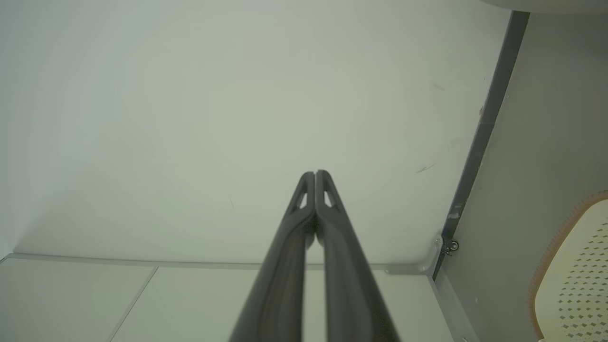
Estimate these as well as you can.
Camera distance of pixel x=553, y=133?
51.4 cm from the camera.
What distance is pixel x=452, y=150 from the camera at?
I'd estimate 75.3 cm.
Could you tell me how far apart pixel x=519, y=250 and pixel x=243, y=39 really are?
I'd say 92.7 cm.
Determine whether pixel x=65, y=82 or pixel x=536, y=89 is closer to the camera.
Pixel x=536, y=89 is closest.
